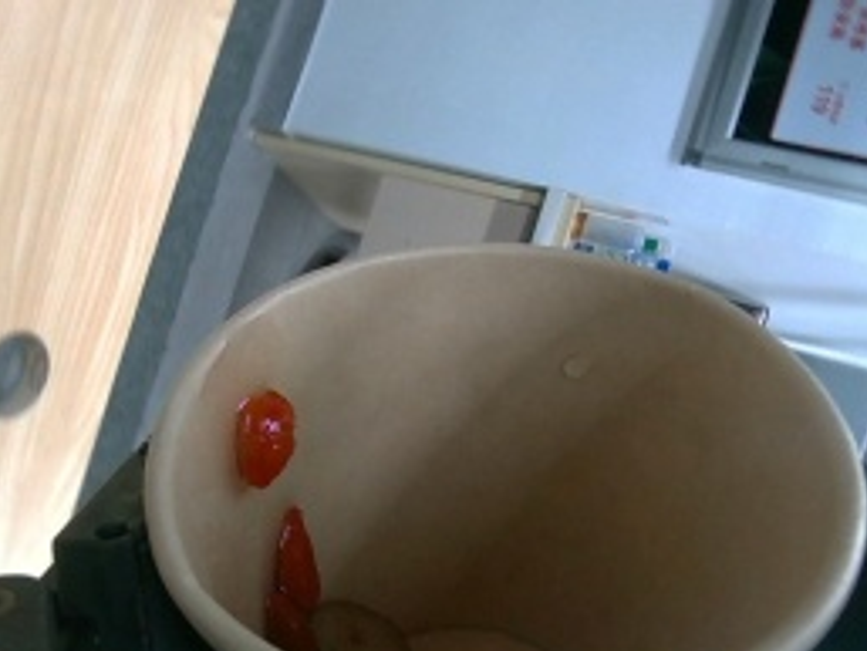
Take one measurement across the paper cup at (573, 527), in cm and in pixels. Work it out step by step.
Actual size ≈ 6.6 cm
Opposite edges: (150, 527), (865, 527)
Apparent size = 865 - 150 = 715 px
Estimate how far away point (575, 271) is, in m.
0.104
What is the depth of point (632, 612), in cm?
12.2
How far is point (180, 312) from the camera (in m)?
1.558
